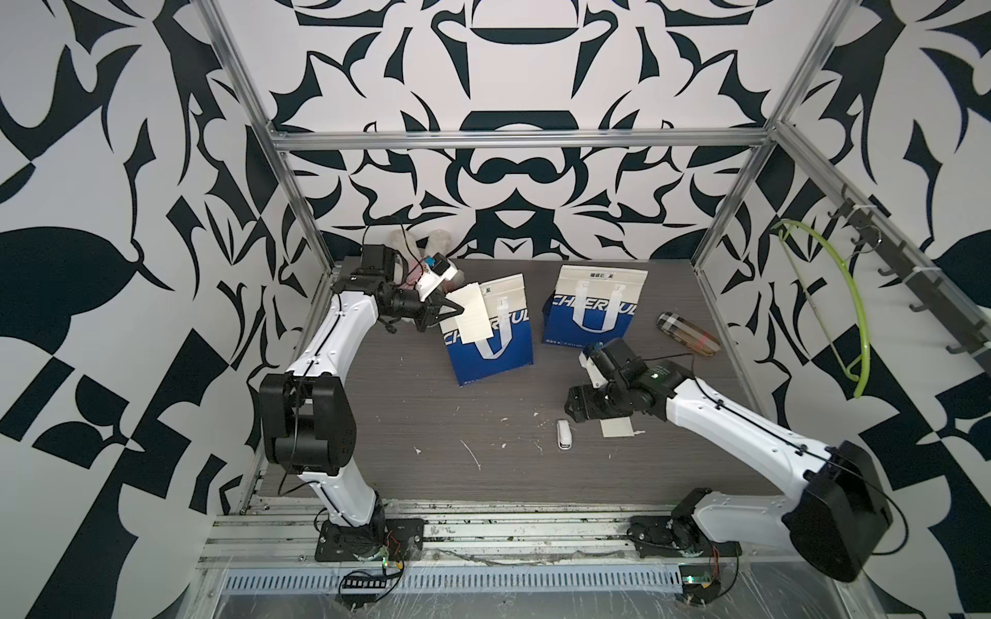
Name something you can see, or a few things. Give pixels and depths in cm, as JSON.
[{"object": "small white stapler", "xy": [565, 440], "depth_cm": 84.7}]
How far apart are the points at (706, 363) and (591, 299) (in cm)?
37.4
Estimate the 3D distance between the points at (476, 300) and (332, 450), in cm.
42.0
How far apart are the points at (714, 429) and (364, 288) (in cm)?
54.5
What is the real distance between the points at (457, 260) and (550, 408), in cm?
56.8
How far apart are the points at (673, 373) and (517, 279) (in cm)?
35.6
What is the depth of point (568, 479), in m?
0.829
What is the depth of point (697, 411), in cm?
52.9
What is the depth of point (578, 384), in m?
0.966
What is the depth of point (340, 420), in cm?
48.1
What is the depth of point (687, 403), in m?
0.540
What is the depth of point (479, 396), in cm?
94.5
